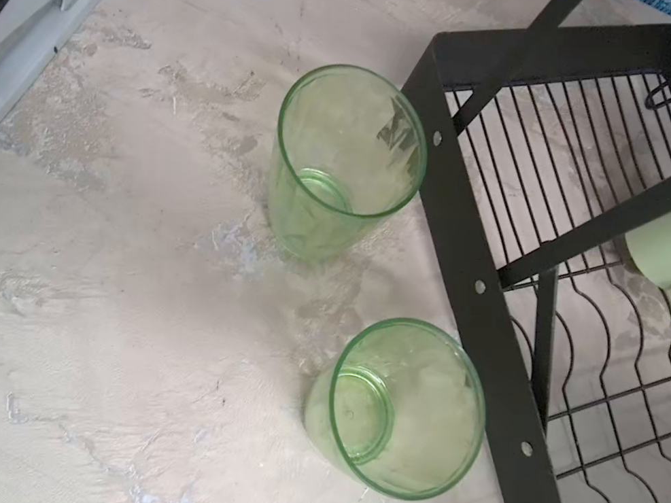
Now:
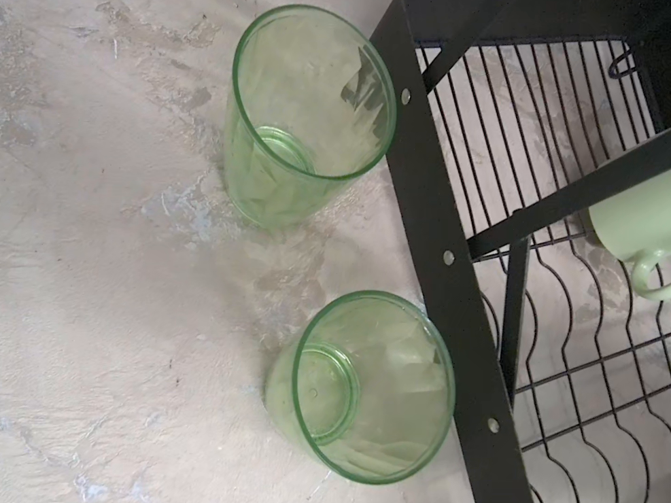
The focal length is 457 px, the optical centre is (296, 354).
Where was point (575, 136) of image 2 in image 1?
[610, 167]
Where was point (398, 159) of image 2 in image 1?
[431, 195]
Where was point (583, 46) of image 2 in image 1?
[616, 81]
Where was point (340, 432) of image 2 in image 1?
[376, 453]
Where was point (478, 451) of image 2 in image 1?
[511, 474]
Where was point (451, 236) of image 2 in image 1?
[482, 266]
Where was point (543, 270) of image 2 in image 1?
[578, 298]
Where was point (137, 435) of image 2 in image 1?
[187, 450]
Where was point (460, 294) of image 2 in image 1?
[491, 321]
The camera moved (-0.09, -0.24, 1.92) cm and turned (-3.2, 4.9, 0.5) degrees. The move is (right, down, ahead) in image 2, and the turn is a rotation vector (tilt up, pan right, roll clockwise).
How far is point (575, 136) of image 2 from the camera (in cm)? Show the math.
Same point in image 1: (610, 167)
Lens distortion: small, but non-square pixels can throw off triangulation
Estimated depth ≈ 38.8 cm
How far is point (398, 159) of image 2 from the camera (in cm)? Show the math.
Same point in image 1: (431, 195)
Lens distortion: small, but non-square pixels can throw off triangulation
Estimated depth ≈ 29.9 cm
